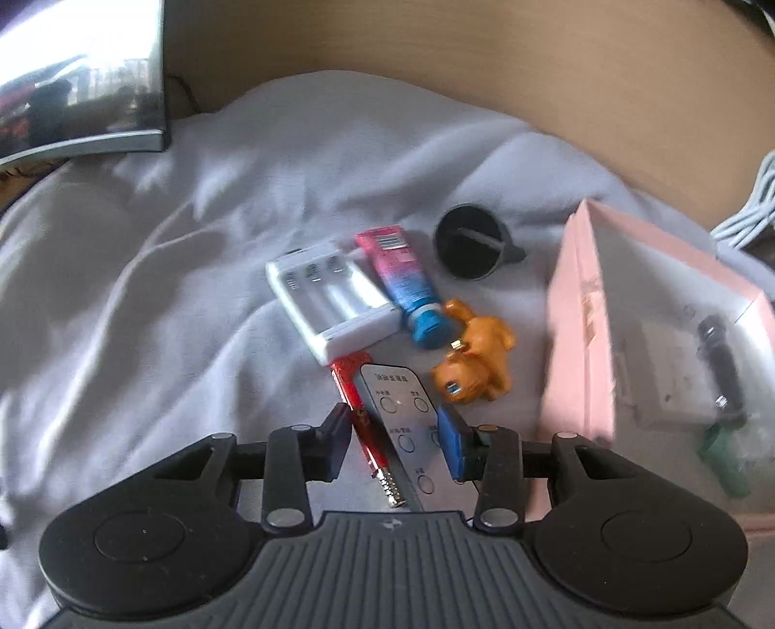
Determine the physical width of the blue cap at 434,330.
2.1 centimetres.
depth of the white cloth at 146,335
18.6 centimetres.
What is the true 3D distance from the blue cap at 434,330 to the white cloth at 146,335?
17.4 centimetres.
